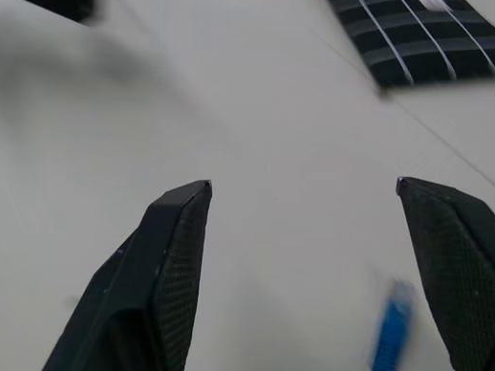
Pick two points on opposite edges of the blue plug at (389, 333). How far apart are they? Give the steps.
Actual size ~ 1.2 cm
Edges: (379, 331), (406, 338)
Apparent size = sqrt((406 - 379)**2 + (338 - 331)**2) = 28 px
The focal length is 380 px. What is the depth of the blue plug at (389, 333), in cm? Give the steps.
Depth = focal length * actual size / apparent size = 380 * 1.2 / 28 = 16.3 cm
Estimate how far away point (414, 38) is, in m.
0.304
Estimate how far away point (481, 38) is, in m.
0.313
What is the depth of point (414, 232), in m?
0.094
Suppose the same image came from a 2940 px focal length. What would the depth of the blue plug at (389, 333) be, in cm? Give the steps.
Depth = focal length * actual size / apparent size = 2940 * 1.2 / 28 = 126.0 cm
